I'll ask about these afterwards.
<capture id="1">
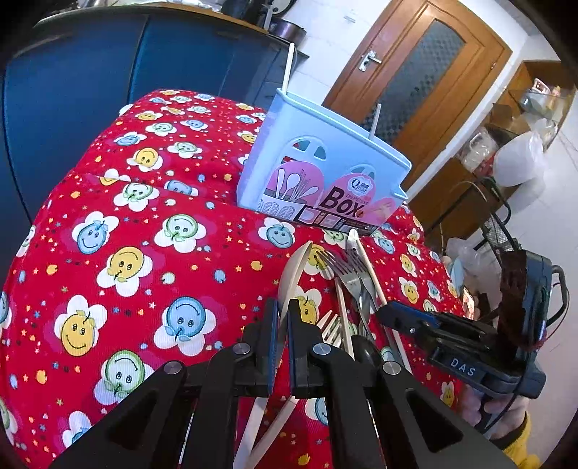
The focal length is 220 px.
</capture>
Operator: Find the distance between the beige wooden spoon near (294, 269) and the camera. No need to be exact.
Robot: Roughly 0.13 metres
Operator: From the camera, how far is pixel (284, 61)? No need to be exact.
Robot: Roughly 0.98 metres
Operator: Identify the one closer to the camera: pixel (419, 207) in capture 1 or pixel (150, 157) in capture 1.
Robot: Pixel (150, 157) in capture 1
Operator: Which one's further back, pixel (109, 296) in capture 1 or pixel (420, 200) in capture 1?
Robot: Pixel (420, 200) in capture 1
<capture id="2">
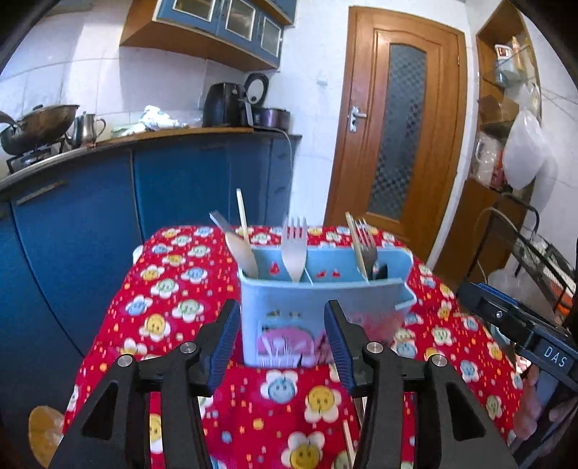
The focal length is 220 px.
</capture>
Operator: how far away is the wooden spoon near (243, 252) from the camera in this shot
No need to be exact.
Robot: Roughly 0.18 metres
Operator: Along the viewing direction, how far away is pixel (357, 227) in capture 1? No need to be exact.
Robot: Roughly 0.26 metres
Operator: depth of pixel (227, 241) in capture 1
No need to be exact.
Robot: Roughly 0.18 metres
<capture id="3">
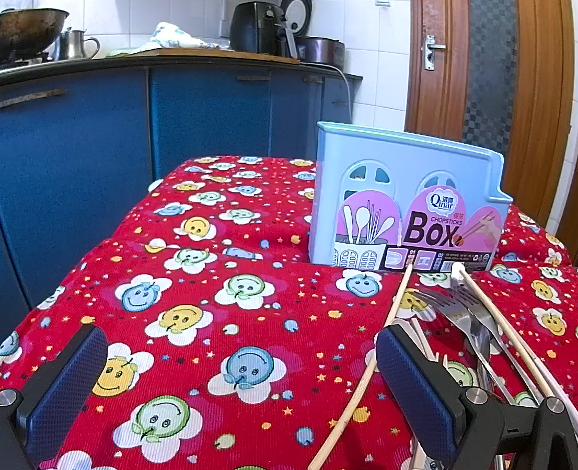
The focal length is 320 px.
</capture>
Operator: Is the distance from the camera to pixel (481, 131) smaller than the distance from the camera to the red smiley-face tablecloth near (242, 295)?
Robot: Nope
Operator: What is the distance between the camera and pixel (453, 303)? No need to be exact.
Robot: Roughly 0.19 metres
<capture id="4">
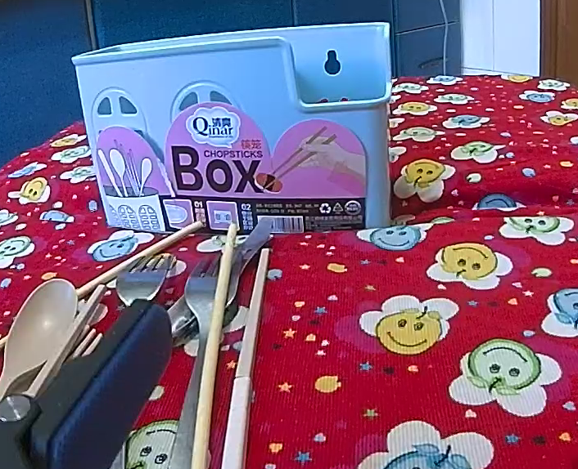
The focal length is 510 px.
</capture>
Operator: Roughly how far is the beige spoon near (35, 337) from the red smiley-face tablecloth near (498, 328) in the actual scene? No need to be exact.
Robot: Roughly 0.20 metres
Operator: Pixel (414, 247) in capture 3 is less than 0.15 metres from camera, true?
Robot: Nope
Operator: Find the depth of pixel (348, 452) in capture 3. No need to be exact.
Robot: Roughly 0.12 metres
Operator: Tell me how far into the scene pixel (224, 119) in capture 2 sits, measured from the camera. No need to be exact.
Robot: Roughly 1.02 metres
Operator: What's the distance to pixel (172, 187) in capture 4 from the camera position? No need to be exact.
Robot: Roughly 0.29 metres
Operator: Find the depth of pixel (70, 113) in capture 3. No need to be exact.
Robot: Roughly 0.48 metres
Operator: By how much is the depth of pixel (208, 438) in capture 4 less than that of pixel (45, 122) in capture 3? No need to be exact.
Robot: 0.28 metres
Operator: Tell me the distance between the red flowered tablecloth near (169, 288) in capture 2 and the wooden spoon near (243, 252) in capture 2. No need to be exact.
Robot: Roughly 0.18 metres
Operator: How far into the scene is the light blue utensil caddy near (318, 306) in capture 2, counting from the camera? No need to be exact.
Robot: Roughly 0.18 metres
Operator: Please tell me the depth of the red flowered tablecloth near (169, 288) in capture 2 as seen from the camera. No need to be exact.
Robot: Roughly 0.29 metres
